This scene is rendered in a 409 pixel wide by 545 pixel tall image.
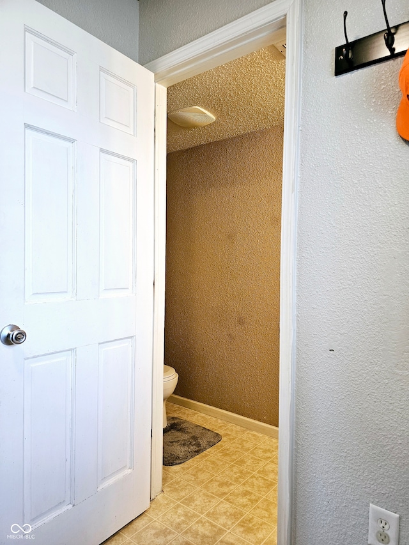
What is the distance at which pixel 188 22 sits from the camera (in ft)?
5.27

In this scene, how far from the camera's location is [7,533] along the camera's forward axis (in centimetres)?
120

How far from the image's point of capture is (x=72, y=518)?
141 centimetres

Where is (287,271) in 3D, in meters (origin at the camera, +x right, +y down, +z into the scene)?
(0.29, 0.00, 1.27)

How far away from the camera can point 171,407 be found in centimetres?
317

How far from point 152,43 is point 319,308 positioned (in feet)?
4.93

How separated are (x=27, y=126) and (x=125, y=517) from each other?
168 cm

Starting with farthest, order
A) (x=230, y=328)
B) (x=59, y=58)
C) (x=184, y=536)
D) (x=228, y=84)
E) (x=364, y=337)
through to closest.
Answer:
(x=230, y=328) → (x=228, y=84) → (x=184, y=536) → (x=59, y=58) → (x=364, y=337)

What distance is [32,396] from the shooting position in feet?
4.20

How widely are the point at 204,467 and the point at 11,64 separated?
7.27 ft

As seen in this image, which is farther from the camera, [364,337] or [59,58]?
[59,58]

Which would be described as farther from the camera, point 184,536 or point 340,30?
point 184,536

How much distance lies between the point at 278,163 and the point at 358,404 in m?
1.96

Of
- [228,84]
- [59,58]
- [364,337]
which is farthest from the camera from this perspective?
[228,84]

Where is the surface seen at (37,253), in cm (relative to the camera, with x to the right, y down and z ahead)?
(-60, -7, 129)

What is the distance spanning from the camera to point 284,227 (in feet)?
4.22

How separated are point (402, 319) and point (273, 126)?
6.71 feet

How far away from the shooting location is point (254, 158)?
2783mm

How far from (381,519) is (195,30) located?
1942 mm

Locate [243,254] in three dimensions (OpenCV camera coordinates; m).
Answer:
(0.30, -0.14, 2.84)

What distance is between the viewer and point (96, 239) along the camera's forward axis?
148cm

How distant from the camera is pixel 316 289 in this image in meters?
1.22
